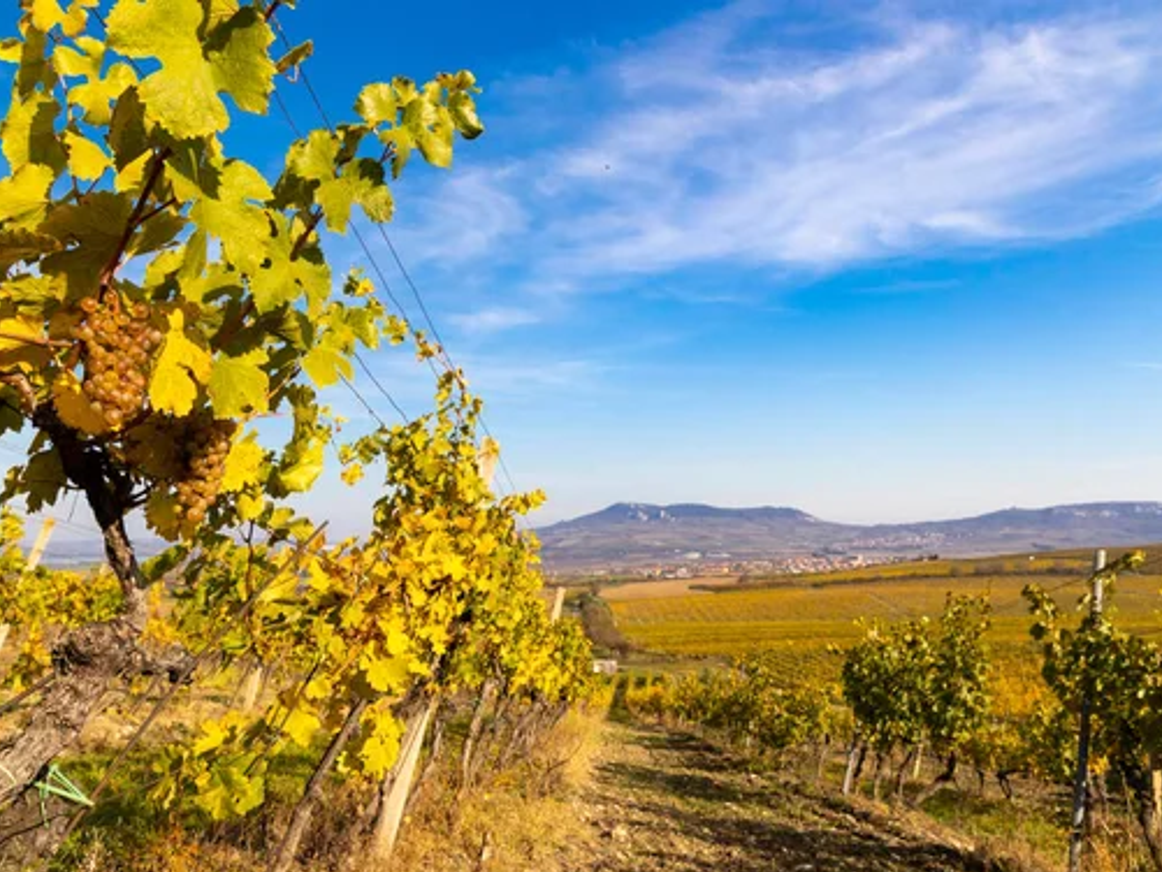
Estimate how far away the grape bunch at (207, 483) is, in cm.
141.0
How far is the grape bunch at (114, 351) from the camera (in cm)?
117.7
